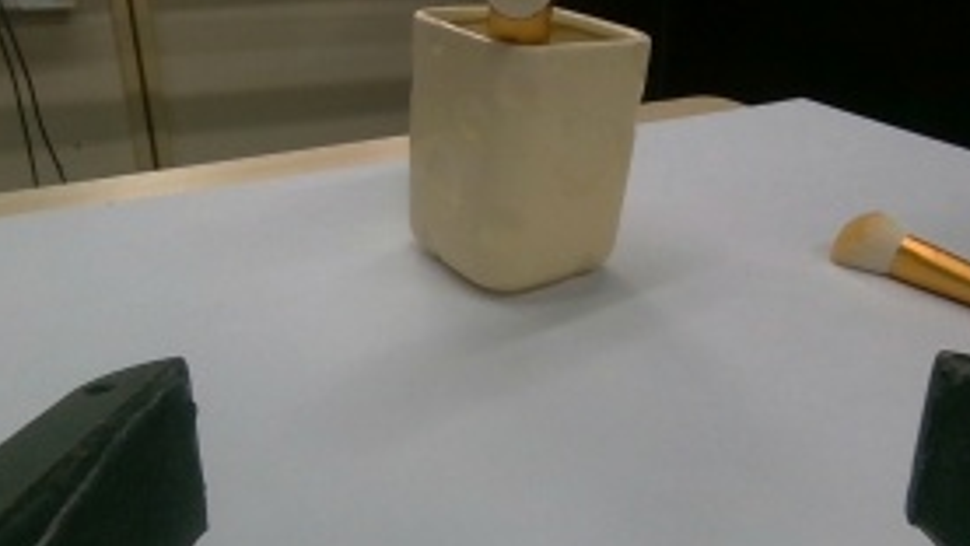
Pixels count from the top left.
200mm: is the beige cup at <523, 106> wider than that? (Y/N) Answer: N.
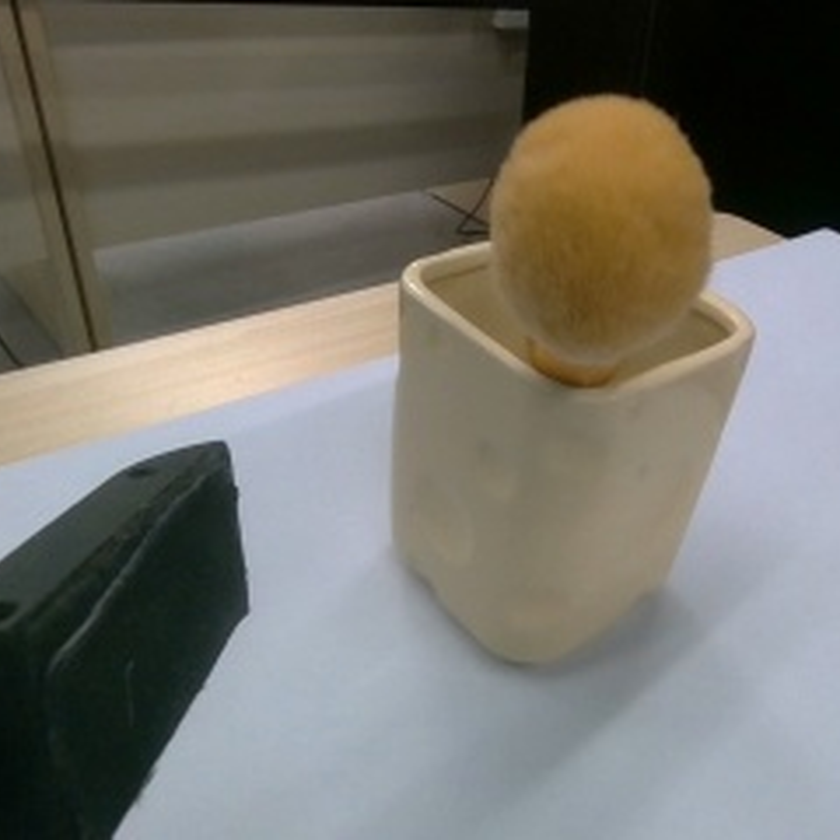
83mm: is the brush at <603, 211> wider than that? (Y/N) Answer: N.
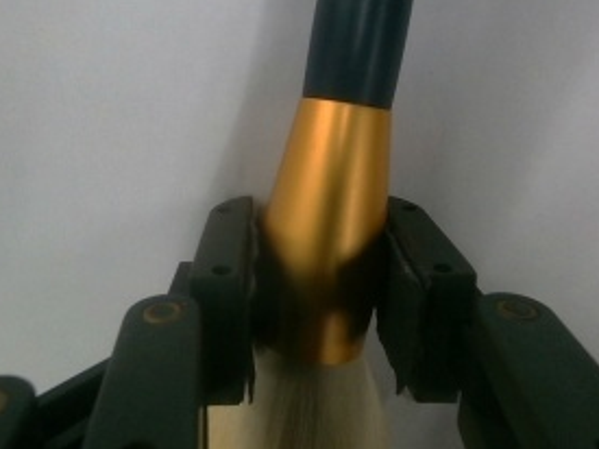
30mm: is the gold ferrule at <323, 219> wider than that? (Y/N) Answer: N.
